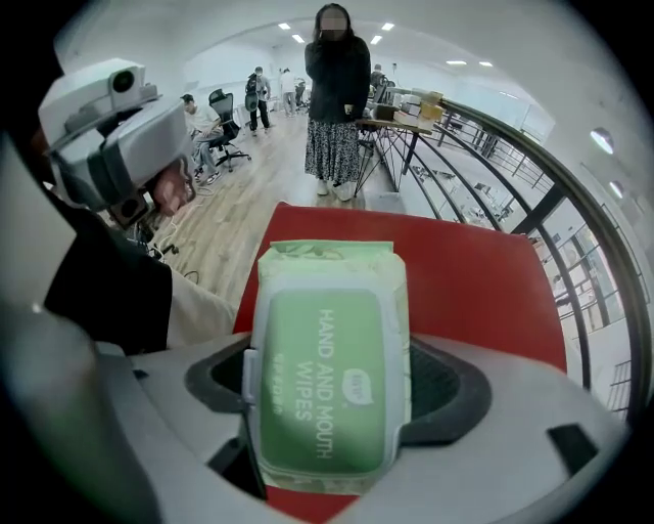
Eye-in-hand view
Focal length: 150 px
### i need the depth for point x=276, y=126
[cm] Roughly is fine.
Its depth is about 317 centimeters.

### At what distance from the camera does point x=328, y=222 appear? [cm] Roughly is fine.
31 centimeters, roughly.

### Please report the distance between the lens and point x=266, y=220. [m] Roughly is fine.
1.42 meters.

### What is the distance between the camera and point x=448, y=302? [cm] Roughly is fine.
Somewhere near 22 centimeters.

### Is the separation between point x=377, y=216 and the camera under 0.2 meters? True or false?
False.

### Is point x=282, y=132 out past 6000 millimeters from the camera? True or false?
False.

